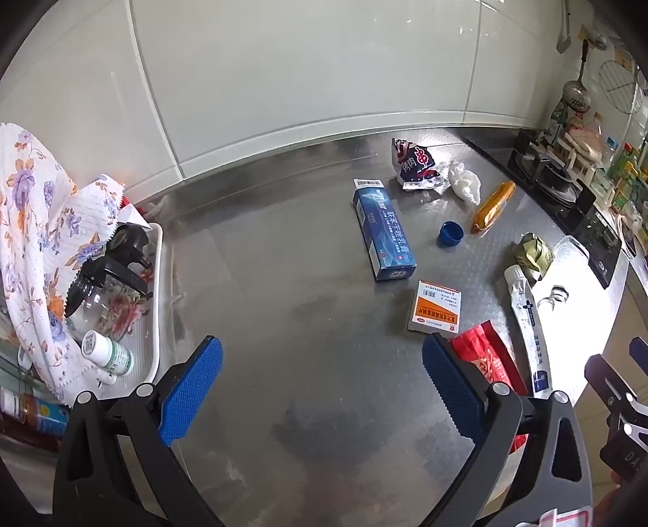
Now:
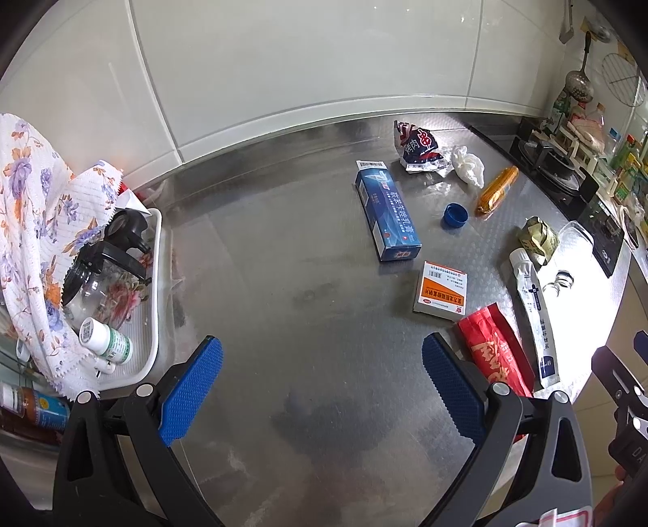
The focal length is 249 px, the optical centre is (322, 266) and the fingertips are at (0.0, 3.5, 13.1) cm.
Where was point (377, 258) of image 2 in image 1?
[373, 278]
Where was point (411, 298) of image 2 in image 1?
[405, 317]
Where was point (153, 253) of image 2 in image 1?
[154, 268]
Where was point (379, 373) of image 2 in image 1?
[374, 390]
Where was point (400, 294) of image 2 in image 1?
[395, 313]
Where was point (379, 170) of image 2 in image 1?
[376, 188]
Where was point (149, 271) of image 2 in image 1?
[150, 286]
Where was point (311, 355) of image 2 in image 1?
[308, 371]
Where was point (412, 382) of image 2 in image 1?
[406, 400]
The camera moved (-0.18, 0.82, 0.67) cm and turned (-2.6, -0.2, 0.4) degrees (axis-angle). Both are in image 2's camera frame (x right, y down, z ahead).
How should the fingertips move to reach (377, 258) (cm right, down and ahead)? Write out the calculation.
In image 1: (373, 278)
Lens distortion: small
Without the rotation = (373, 278) rotated by (2.6, 0.2, -0.4) degrees = (374, 266)
Shift in y = 266 - 258 = 8 px, too small to triangulate
Depth ~ 26.5 cm
Right of the camera ~ 6.0 cm
Down from the camera ~ -0.9 cm
Offset = (right, down, depth) - fingertips = (6.0, -0.9, 26.5) - (0.0, 3.5, 13.1) = (6.0, -4.4, 13.4) cm
Between the fingers? no
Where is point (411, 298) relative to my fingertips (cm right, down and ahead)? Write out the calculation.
In image 1: (405, 317)
Lens distortion: small
Without the rotation = (405, 317) rotated by (2.6, 0.2, -0.4) degrees = (406, 305)
Shift in y = 305 - 298 = 7 px, too small to triangulate
Depth ~ 23.7 cm
Right of the camera ~ 8.9 cm
Down from the camera ~ 3.2 cm
Offset = (right, down, depth) - fingertips = (8.9, 3.2, 23.7) - (0.0, 3.5, 13.1) = (8.9, -0.3, 10.6) cm
Between the fingers? no
